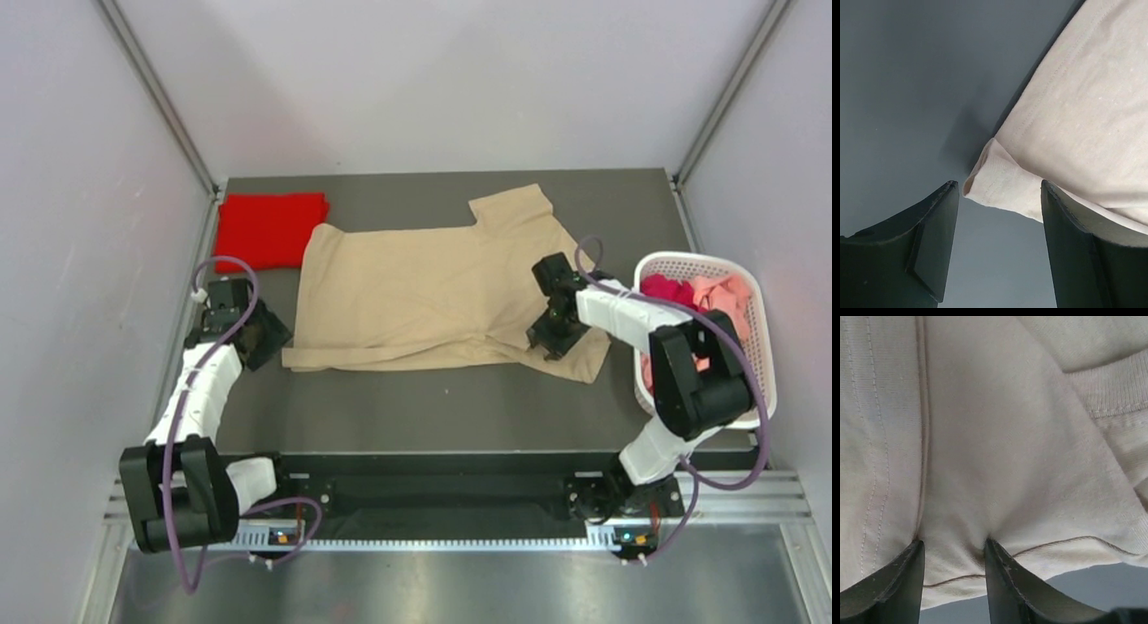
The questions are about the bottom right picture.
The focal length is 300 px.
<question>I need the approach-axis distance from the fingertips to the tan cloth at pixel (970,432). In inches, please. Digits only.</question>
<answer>0.8</answer>
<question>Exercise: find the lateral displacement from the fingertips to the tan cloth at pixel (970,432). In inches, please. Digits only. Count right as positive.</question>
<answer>0.3</answer>
